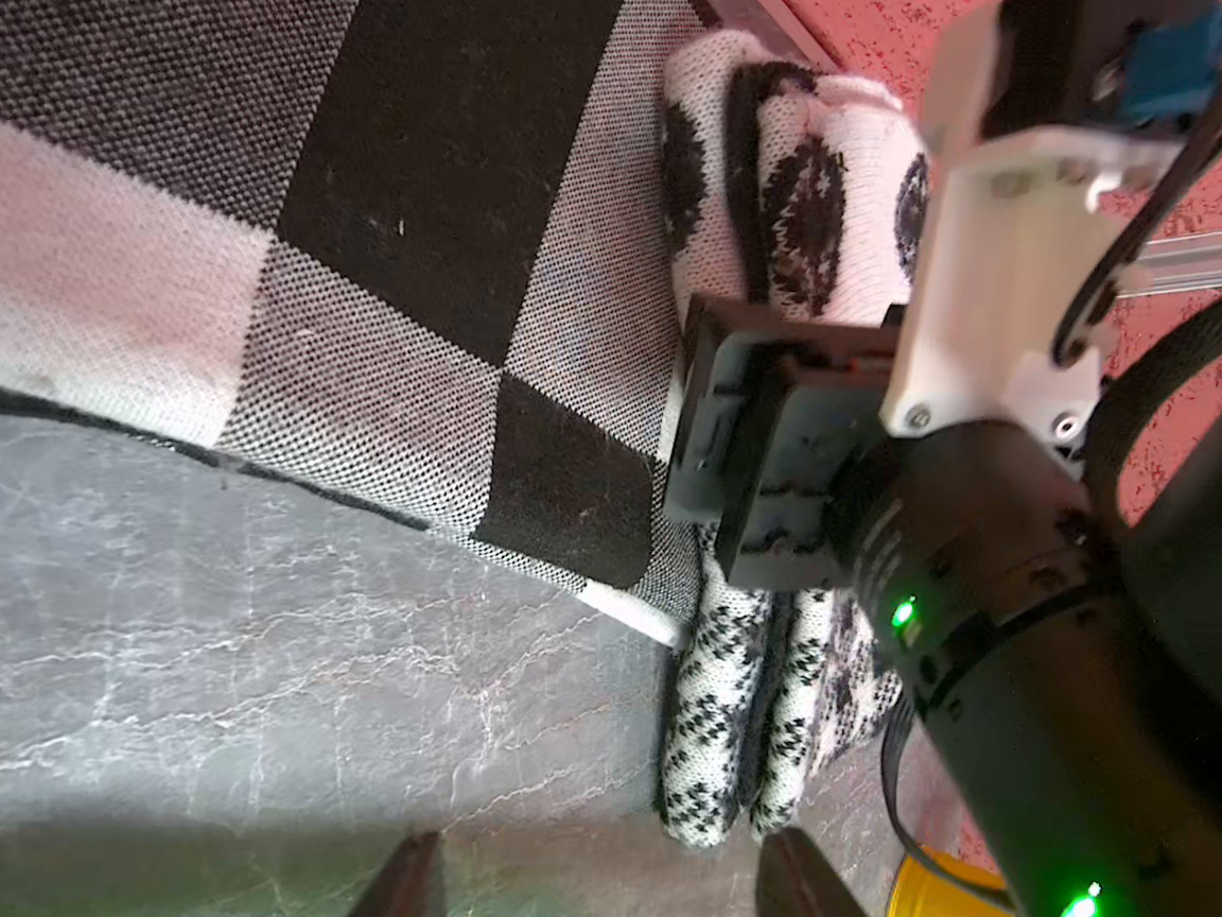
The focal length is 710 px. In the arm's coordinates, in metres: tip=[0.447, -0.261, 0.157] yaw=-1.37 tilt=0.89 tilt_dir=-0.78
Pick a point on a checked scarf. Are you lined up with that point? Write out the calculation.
Checked scarf: at (251, 159)
Going straight down, the gripper lands at: (233, 651)
Gap right in the image ≈ 0.000 m
Gap up in the image ≈ 0.119 m
Image right, in the arm's axes = (cos(yaw), sin(yaw)) = (cos(-1.37), sin(-1.37)) = (0.199, -0.980)
Image up, in the arm's axes = (-sin(yaw), cos(yaw)) = (0.980, 0.199)
Move = gap right × image right + gap up × image up = 0.000 × (0.199, -0.980) + 0.119 × (0.980, 0.199) = (0.117, 0.024) m
New position = tip + move = (0.447, -0.261) + (0.117, 0.024) = (0.564, -0.237) m
Distance to move = √(0.117² + 0.024²) = 0.119 m
Lined up (within 0.02 m)? 0.119 ≥ 0.02, so no
